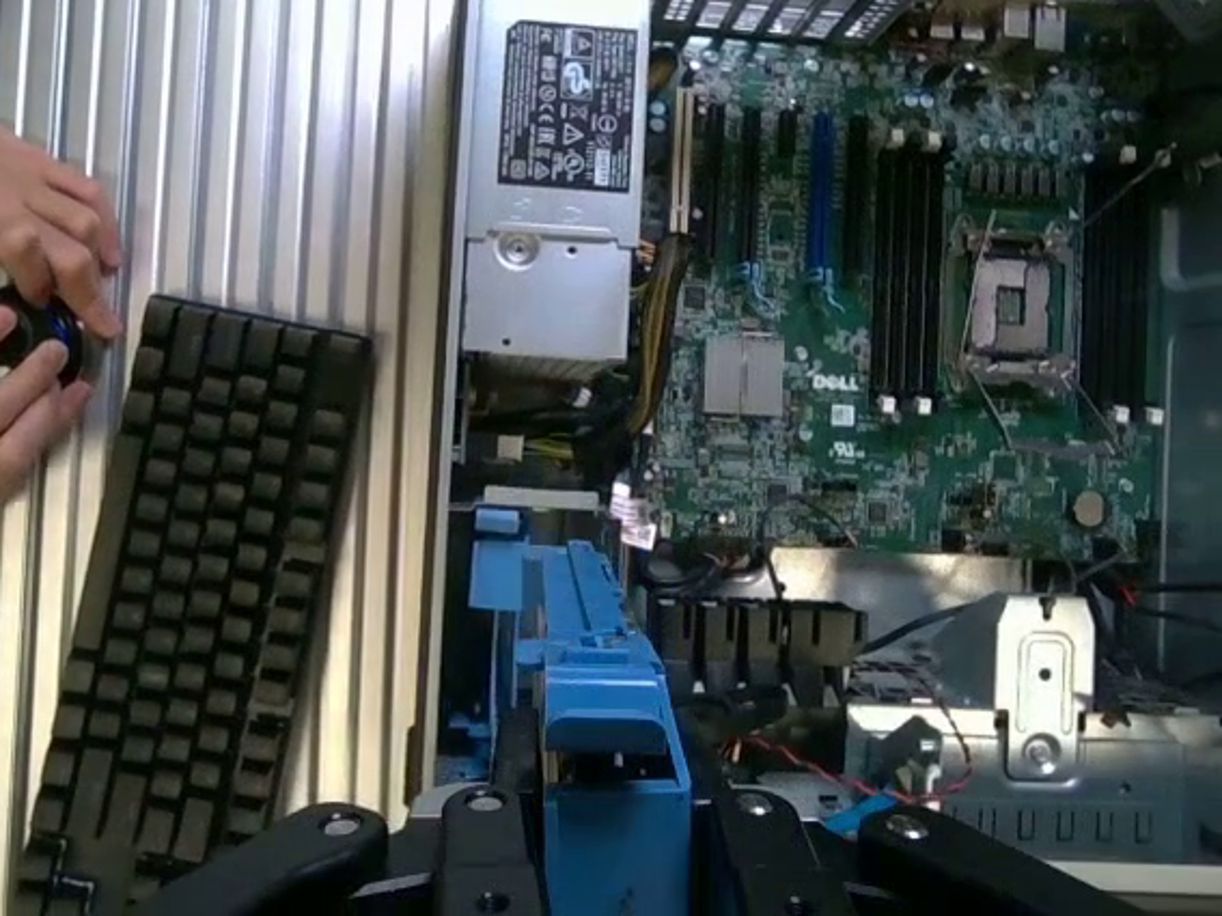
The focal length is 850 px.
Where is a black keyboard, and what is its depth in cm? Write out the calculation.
Pixel: (210, 576)
Opposite edges: (83, 601), (306, 650)
Size in the image = √((306 - 83)² + (650 - 601)²) = 228 px
Physical size ≈ 12.0 cm
Distance = focal length × physical size / size in the image = 850 × 12.0 / 228 = 44.7 cm
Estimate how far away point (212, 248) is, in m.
0.485
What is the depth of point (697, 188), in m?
0.475
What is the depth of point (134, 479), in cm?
44.7
